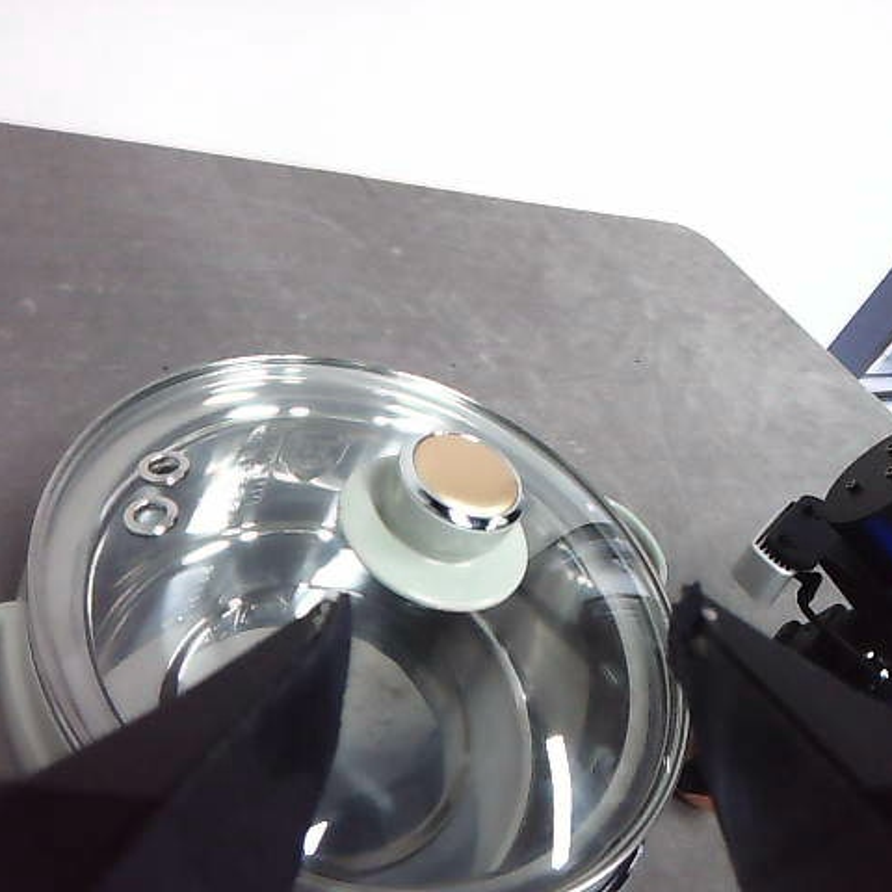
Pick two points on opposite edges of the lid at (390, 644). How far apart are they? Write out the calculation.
Actual span ≈ 23.7 cm
Endpoints: (74, 444), (655, 812)
Span in the image = √((655 - 74)² + (812 - 444)²) = 688 px
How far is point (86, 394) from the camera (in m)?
0.495
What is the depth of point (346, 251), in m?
0.738
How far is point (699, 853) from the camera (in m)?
0.448
